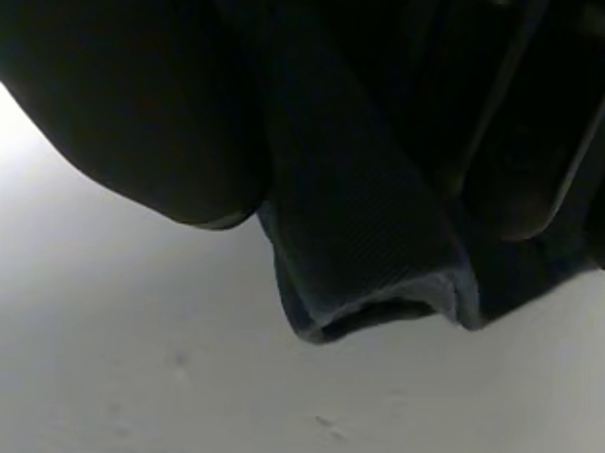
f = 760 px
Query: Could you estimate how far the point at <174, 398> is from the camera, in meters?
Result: 0.156 meters.
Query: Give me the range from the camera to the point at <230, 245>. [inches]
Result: 6.4 inches.
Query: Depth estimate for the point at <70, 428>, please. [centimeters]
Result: 15.4 centimeters.
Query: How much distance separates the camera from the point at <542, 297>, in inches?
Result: 6.6 inches.
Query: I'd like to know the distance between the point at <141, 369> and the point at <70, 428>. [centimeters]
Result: 1.7 centimeters.
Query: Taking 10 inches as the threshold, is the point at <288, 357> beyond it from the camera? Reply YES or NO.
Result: NO.
